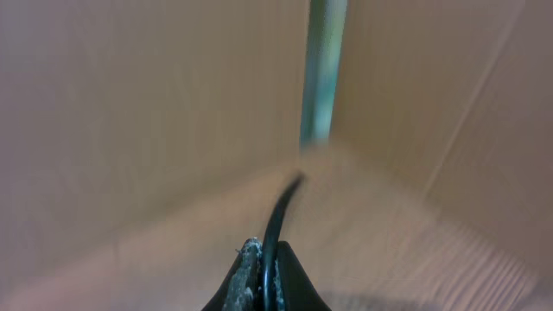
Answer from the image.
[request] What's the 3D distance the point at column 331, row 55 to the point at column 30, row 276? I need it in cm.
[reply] around 53.4 centimetres
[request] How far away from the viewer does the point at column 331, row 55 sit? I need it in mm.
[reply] around 475 millimetres
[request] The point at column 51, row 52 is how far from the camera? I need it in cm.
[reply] around 25.8 centimetres
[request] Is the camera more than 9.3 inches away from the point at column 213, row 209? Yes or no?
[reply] yes
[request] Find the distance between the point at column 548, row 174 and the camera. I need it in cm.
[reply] around 29.7 centimetres
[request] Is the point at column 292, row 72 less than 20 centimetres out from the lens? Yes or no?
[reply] no
